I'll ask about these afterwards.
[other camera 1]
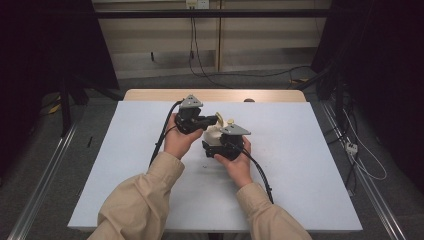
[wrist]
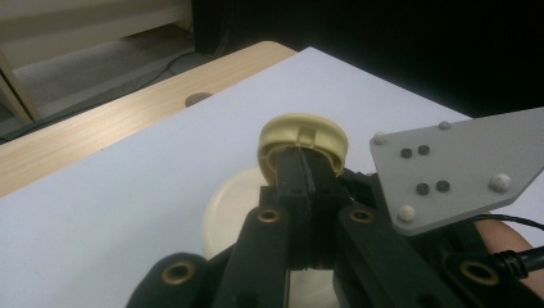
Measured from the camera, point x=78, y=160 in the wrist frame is 28.5 cm away.
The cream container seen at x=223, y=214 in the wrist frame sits 12.2 cm from the camera.
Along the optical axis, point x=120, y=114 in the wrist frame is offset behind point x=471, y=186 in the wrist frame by 28.4 cm.
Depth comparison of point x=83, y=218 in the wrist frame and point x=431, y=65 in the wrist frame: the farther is point x=431, y=65 in the wrist frame.
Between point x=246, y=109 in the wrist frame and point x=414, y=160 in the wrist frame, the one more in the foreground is point x=414, y=160 in the wrist frame.
